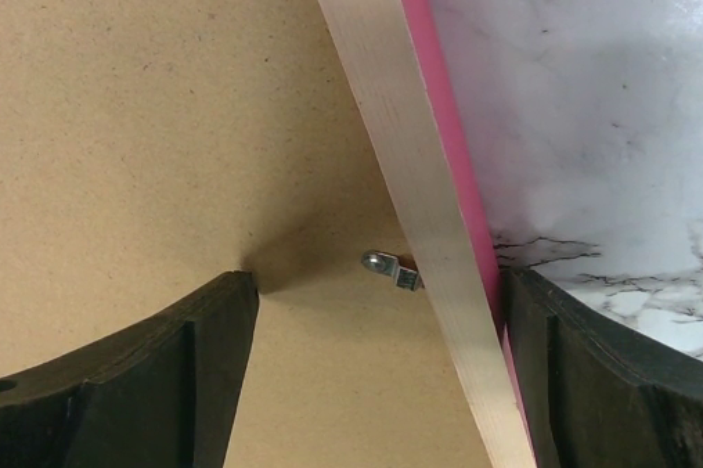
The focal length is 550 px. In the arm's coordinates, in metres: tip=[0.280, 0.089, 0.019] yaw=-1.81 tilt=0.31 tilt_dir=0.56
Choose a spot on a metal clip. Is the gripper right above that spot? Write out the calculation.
Metal clip: at (386, 263)
Going straight down, the gripper lands at: (380, 278)
Error right in the image ≈ 0.002 m
Error up in the image ≈ 0.007 m
Image right, in the arm's axes = (cos(yaw), sin(yaw)) = (cos(-1.81), sin(-1.81)) = (-0.237, -0.972)
Image up, in the arm's axes = (-sin(yaw), cos(yaw)) = (0.972, -0.237)
Move = error right · image right + error up · image up = 0.002 · (-0.237, -0.972) + 0.007 · (0.972, -0.237) = (0.006, -0.004) m
New position = tip + move = (0.280, 0.089) + (0.006, -0.004) = (0.286, 0.085) m
Distance to move = √(0.006² + (-0.004)²) = 0.007 m
Lined up (within 0.02 m)? 0.007 < 0.02, so yes
